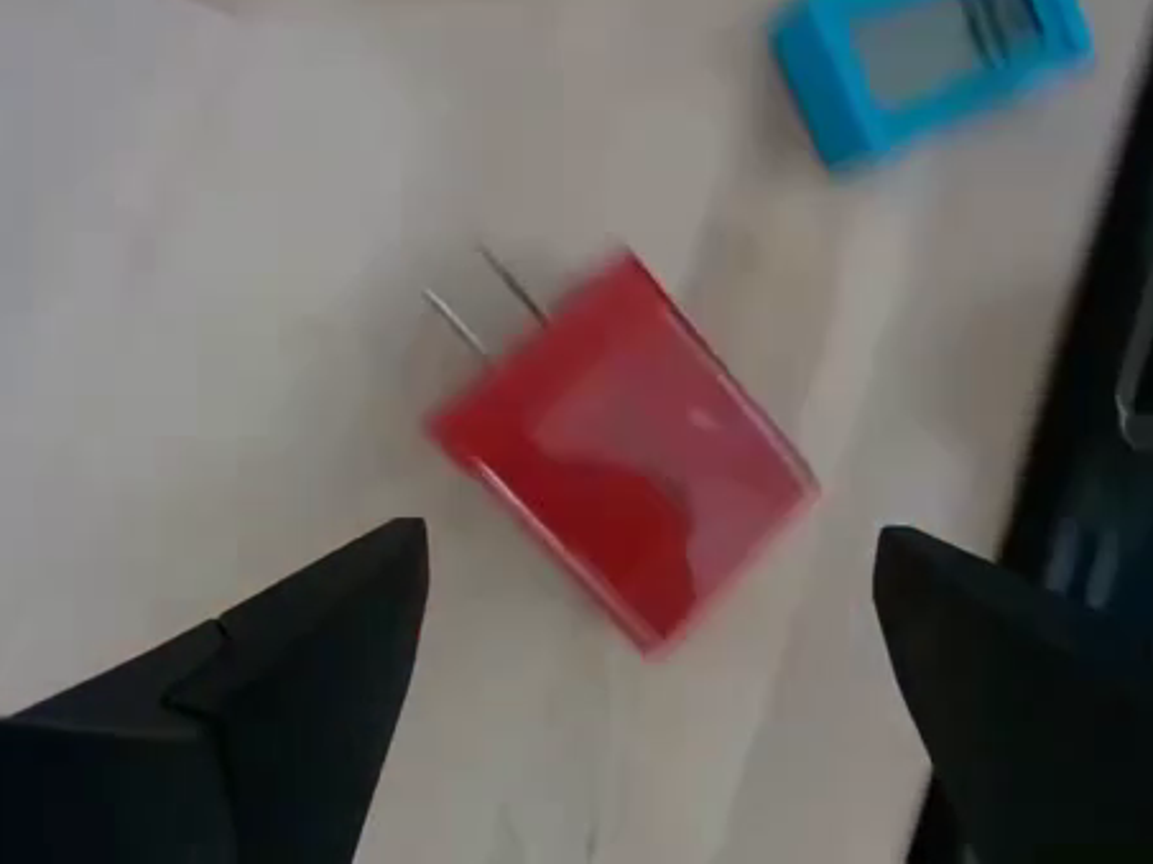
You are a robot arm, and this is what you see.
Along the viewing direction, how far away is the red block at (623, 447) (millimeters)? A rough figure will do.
138
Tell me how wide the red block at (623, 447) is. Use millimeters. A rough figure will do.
54
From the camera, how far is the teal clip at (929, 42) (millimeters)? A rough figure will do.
171
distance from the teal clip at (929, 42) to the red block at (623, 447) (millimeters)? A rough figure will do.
112
